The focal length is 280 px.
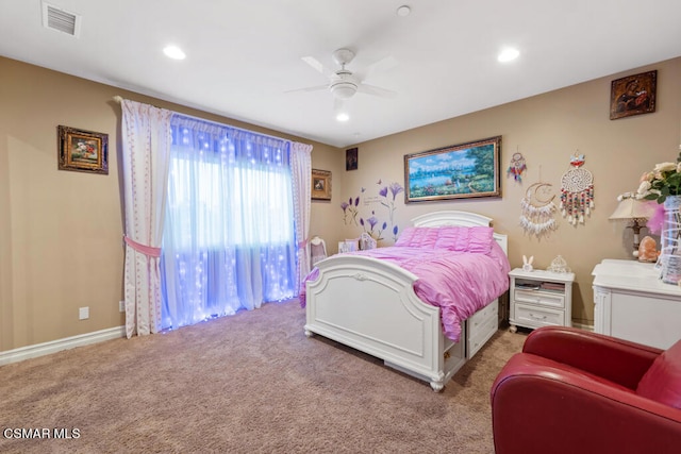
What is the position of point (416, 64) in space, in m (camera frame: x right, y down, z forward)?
(0.67, -1.44, 2.45)

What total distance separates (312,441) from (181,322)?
235 cm

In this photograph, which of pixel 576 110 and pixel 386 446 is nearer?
pixel 386 446

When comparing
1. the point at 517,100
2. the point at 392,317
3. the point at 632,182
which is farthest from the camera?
the point at 517,100

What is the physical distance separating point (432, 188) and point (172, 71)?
3312 millimetres

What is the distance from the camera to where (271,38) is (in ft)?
6.88

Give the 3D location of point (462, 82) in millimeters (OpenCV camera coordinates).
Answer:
(1225, -1455, 2781)

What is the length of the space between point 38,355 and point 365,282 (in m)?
2.94

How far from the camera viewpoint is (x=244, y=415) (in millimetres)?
1696

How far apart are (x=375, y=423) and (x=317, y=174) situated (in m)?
3.80

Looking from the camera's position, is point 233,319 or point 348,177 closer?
point 233,319

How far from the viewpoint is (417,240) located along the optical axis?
12.0 ft

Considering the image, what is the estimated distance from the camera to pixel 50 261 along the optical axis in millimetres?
2508

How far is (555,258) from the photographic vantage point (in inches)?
115

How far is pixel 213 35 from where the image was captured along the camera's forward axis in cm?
206

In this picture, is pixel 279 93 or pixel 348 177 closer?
pixel 279 93

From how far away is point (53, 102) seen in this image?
99.0 inches

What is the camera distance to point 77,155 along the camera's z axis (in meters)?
2.61

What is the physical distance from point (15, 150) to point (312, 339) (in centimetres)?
308

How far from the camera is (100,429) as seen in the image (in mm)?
1578

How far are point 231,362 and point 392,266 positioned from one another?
158cm

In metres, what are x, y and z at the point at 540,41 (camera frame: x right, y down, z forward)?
(1.54, -1.43, 2.14)

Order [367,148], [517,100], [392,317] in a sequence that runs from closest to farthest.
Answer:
[392,317] → [517,100] → [367,148]
